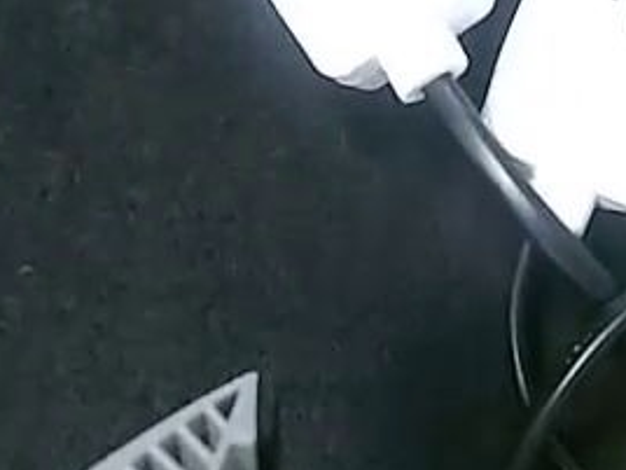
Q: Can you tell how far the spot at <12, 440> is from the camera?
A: about 16.4 centimetres
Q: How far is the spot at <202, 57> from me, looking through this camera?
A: about 17.4 centimetres
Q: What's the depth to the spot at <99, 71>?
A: about 17.5 centimetres
